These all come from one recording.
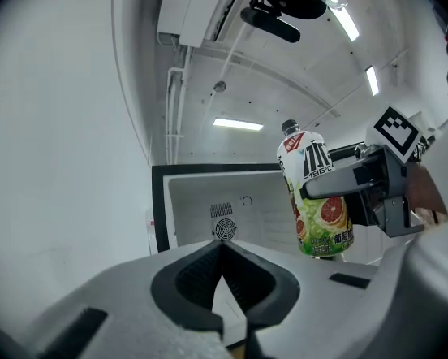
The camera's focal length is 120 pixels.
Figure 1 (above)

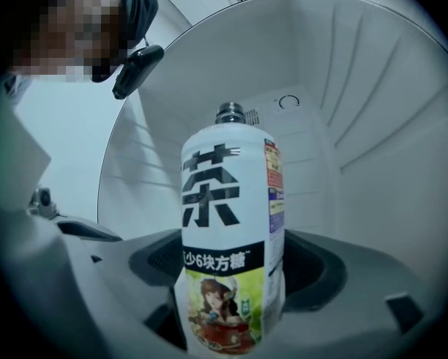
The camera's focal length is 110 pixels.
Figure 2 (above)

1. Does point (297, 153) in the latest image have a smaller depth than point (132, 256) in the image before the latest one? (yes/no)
yes
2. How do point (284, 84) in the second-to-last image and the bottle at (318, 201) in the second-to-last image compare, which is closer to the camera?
the bottle at (318, 201) in the second-to-last image
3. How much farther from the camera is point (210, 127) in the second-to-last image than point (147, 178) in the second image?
322 cm
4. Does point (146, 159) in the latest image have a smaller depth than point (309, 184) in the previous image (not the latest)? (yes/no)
no
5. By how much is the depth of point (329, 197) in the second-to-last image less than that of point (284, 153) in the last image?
6 cm
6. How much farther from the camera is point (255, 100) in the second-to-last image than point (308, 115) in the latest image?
256 cm
